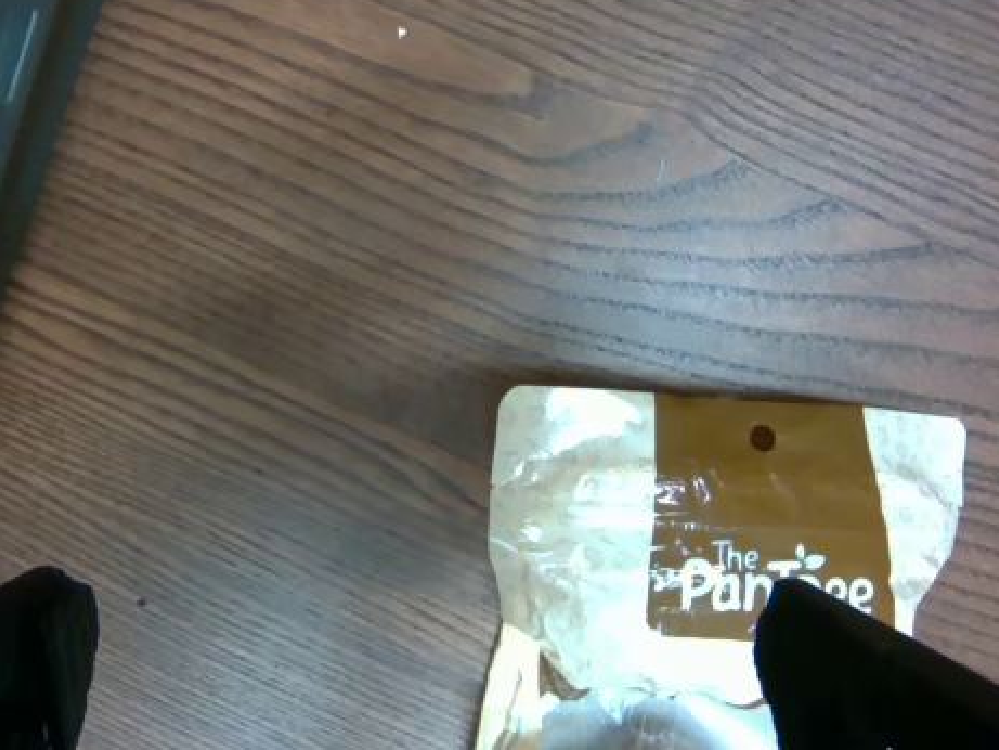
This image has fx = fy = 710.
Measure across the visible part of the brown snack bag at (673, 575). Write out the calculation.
Real span ≈ 12.9 cm
Opposite edges: (496, 566), (926, 590)
Span in the image = √((926 − 496)² + (590 − 566)²) = 431 px
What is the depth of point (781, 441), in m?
0.199
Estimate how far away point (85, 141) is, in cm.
23.6
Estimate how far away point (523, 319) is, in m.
0.230
